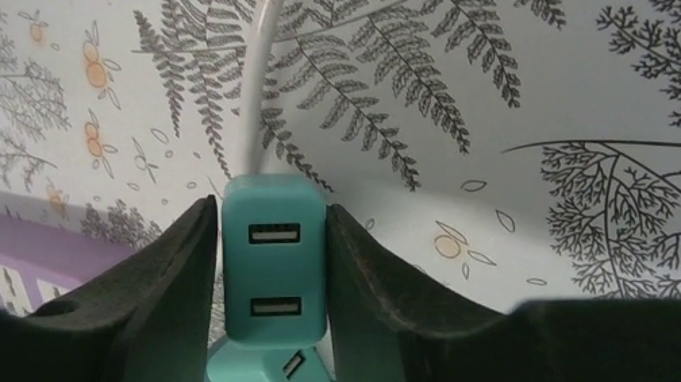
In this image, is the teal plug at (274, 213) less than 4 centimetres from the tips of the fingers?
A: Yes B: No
A
